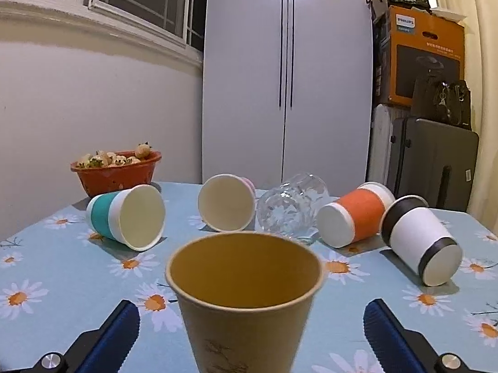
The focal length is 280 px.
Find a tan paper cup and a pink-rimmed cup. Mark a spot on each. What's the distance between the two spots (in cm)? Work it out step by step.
Tan paper cup: at (246, 318), depth ≈ 9.6 cm
Pink-rimmed cup: at (228, 201), depth ≈ 35.9 cm
Difference across the image ≈ 6.9 cm
Depth difference = 35.9 − 9.6 = 26.3 cm
Total distance = √(difference across the image² + depth difference²) = √(6.9² + 26.3²) = 27.2 cm
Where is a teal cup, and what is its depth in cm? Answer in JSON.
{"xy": [128, 217], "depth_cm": 28.6}
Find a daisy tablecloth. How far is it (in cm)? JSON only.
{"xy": [39, 283], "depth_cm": 22.9}
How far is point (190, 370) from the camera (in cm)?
16.2
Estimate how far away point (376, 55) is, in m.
1.288
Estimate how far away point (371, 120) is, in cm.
143.6
